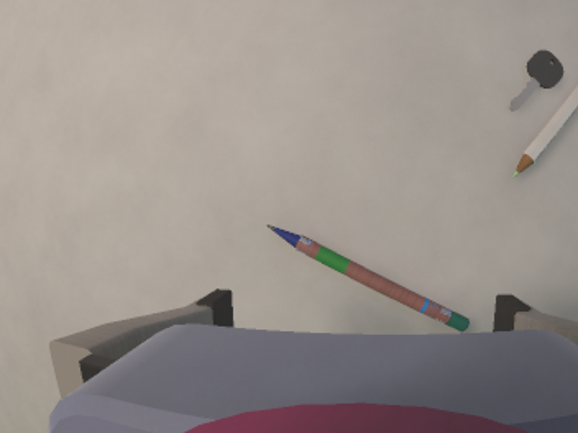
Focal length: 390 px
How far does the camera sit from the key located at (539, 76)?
19.9 cm
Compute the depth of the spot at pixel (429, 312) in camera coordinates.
21.9 cm
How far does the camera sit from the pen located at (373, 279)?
22.4 cm
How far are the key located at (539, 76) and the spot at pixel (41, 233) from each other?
39.1 cm
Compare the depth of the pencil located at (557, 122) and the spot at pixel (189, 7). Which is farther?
The spot at pixel (189, 7)
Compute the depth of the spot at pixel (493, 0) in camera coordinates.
20.4 cm
